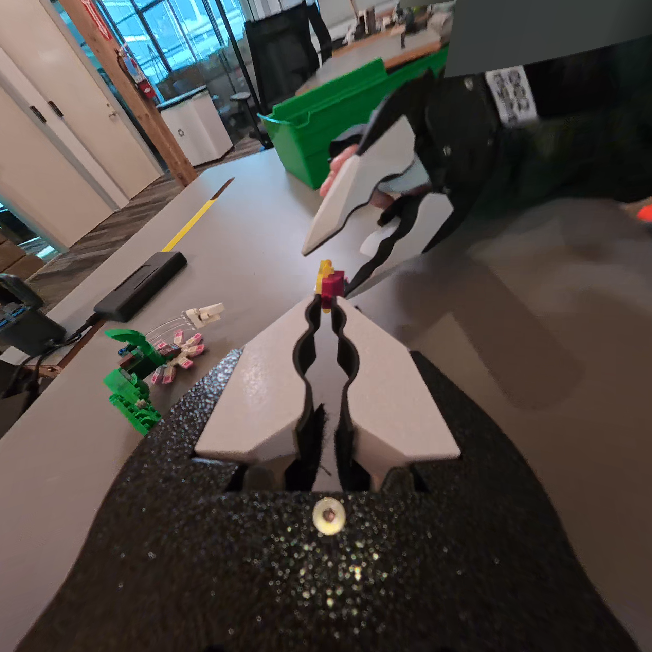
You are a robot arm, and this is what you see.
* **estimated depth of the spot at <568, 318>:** 18.7 centimetres
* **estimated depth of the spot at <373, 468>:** 7.4 centimetres
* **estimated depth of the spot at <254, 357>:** 9.3 centimetres
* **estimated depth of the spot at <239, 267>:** 37.0 centimetres
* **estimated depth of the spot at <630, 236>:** 21.6 centimetres
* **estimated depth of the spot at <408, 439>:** 6.7 centimetres
